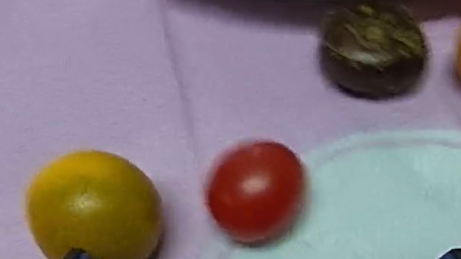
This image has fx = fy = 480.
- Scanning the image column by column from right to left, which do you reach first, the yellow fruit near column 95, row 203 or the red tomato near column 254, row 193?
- the red tomato
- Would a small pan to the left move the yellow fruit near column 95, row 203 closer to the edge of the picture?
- no
